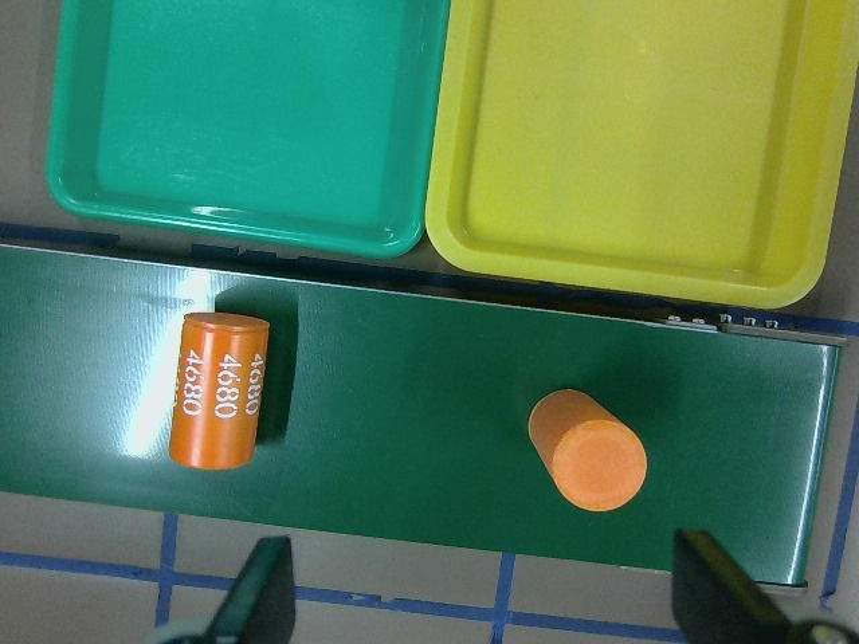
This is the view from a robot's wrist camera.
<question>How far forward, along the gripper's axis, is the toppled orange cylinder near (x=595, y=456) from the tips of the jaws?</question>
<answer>around 14.4cm</answer>
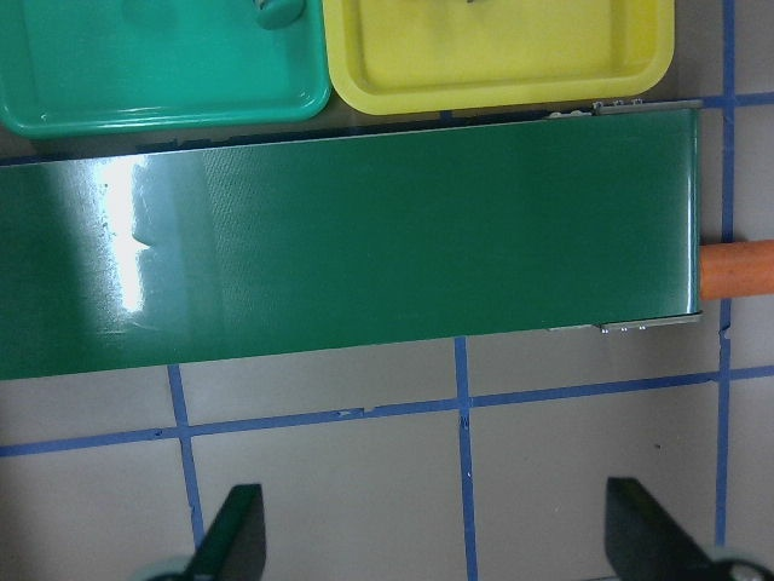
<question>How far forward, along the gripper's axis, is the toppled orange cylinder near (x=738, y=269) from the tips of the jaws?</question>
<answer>around 29.8cm</answer>
